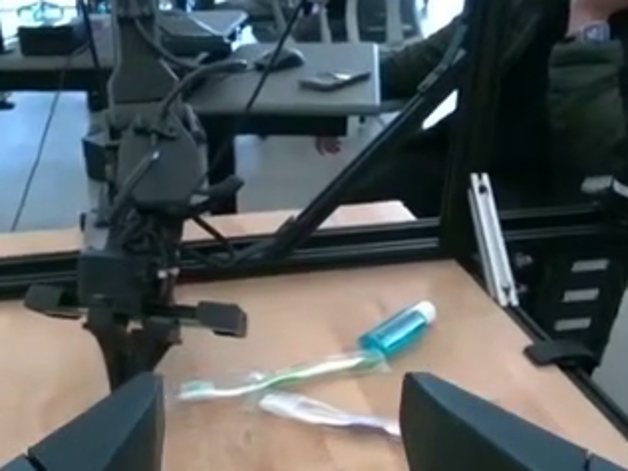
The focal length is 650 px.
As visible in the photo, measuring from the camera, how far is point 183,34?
1159 mm

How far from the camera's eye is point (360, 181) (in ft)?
2.345

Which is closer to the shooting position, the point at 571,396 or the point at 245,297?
the point at 571,396

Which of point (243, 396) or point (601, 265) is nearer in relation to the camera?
point (243, 396)

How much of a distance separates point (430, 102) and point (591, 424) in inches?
13.64

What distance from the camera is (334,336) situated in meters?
0.637

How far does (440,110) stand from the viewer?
0.711m

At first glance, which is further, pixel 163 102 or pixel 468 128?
pixel 468 128

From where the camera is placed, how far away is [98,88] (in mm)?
1144

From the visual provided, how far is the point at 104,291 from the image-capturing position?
1.458ft

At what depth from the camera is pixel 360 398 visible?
0.555 metres

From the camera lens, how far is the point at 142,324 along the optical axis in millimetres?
490

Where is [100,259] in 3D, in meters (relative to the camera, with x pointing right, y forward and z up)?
(-0.151, 0.438, -0.017)

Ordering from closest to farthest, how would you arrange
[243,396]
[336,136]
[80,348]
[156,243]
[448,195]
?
[156,243]
[243,396]
[80,348]
[448,195]
[336,136]

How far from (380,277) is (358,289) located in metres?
0.038

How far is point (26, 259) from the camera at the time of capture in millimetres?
719

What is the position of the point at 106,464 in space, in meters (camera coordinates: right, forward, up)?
(-0.023, 0.068, -0.026)

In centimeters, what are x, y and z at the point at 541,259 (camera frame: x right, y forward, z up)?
(27.0, 82.3, -3.1)

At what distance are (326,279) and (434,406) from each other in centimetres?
64.6

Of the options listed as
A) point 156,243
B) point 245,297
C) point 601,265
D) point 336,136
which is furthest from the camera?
point 336,136

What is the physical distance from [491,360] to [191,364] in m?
0.278

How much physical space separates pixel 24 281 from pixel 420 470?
2.199 feet

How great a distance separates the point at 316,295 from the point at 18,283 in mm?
330
